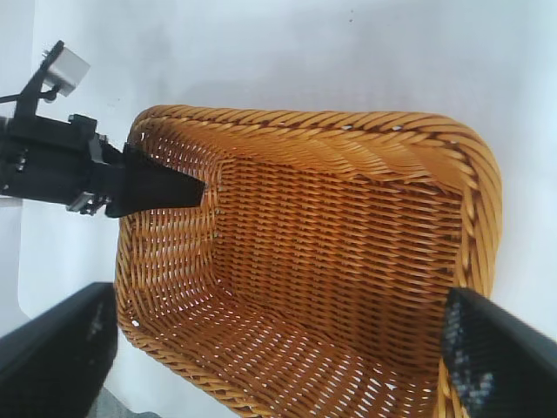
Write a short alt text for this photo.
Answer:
An empty brown wicker basket on a pale surface, with a black mechanical device reaching in from the left.
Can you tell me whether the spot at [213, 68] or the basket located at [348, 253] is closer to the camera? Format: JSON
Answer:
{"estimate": "basket located at [348, 253]"}
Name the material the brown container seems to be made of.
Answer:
Woven wicker or rattan
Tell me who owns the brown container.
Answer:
I can't tell who owns it from the photo.
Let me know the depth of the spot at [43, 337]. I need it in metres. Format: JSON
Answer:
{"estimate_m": 0.088}
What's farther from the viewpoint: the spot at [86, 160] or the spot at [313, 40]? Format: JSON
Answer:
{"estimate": "spot at [313, 40]"}
